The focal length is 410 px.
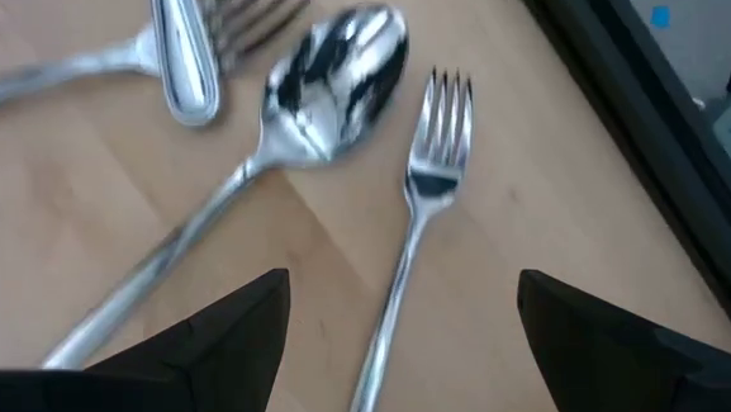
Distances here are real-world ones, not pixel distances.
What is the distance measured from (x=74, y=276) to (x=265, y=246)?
0.236 feet

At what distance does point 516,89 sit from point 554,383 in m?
0.107

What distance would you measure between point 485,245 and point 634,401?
92mm

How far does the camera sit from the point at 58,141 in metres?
0.150

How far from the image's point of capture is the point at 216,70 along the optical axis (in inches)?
5.81

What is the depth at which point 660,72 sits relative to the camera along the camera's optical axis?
141mm

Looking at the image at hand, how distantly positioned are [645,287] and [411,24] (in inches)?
5.34

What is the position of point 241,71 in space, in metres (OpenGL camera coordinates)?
(-0.046, 0.049, -0.152)

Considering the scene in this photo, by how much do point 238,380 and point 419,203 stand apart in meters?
0.096

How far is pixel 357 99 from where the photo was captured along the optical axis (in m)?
0.141

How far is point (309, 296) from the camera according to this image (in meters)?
0.155

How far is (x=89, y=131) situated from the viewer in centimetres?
15.1

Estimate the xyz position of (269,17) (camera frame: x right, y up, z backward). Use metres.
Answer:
(-0.035, 0.069, -0.151)

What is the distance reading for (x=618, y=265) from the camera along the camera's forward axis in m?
0.157

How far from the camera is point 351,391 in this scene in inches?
6.17

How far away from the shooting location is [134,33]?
0.150 meters

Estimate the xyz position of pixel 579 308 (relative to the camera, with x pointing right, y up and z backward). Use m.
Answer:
(0.043, -0.021, -0.081)

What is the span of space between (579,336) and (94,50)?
0.178 meters
